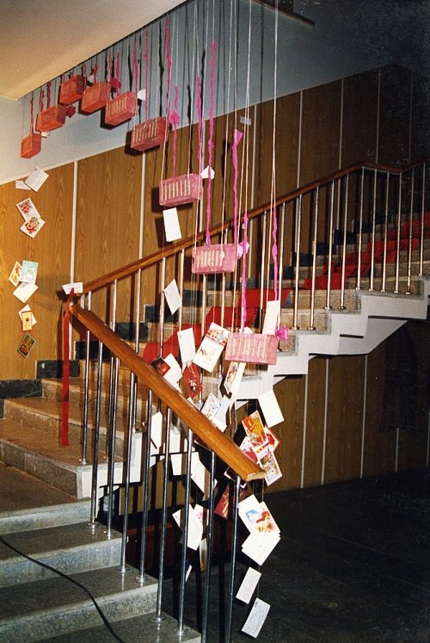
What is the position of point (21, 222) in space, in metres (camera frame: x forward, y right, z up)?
(4.40, -1.40, 0.71)

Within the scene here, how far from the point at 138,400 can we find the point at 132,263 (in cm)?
80

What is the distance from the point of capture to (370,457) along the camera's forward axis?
6711 mm

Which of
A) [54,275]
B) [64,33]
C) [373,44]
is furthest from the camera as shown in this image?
[373,44]

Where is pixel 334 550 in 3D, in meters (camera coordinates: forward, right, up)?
(4.42, 0.87, -1.66)

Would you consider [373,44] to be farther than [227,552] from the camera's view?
Yes

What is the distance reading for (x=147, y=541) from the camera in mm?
4277

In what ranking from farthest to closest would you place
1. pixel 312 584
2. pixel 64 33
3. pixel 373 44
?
pixel 373 44 > pixel 312 584 > pixel 64 33

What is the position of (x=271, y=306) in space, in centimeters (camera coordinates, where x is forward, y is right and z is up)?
(299, 28, 8)

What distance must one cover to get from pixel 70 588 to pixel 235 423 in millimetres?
1314

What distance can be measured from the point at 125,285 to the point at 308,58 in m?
2.67

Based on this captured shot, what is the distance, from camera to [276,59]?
516 cm

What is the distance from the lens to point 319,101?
6.45 meters

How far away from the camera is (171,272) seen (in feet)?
17.1

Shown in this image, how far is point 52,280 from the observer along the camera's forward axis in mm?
4586

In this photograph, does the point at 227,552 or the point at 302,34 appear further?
the point at 302,34

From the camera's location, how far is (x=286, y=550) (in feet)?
14.6

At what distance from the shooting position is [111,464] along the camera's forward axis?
273 centimetres

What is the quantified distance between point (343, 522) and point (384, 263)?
90.4 inches

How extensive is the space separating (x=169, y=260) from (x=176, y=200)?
7.46 ft

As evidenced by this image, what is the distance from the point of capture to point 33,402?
419 cm

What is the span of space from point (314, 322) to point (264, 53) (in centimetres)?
256

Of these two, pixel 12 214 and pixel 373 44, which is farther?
pixel 373 44
